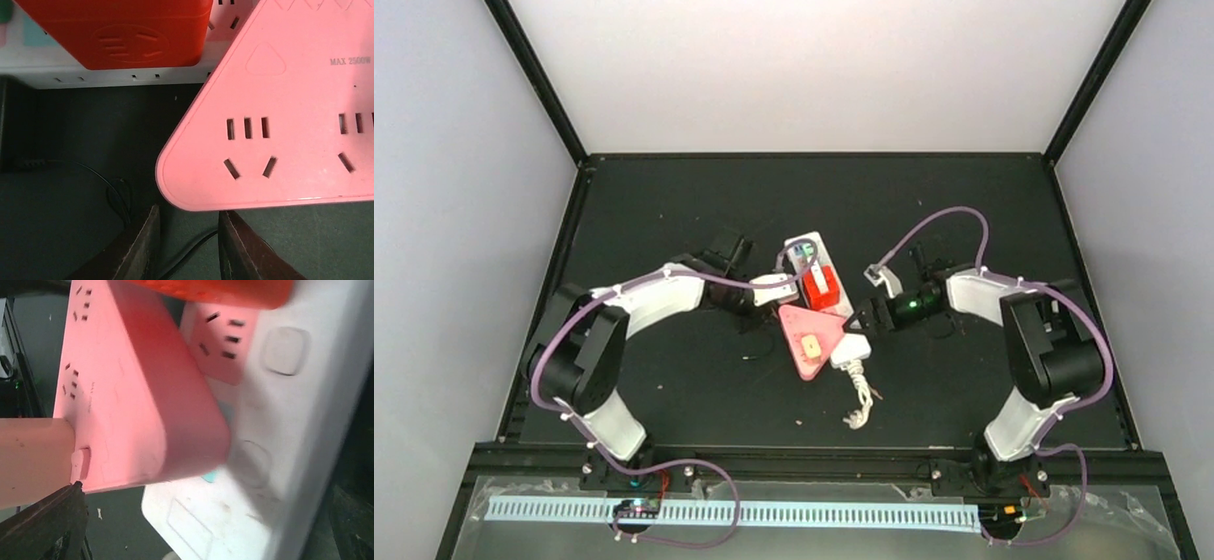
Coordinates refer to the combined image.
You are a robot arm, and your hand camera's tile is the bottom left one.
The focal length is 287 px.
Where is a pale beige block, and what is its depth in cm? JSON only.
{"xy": [10, 465], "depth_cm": 14.4}
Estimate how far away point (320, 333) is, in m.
0.087
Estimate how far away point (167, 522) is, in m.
0.141
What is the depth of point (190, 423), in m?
0.101
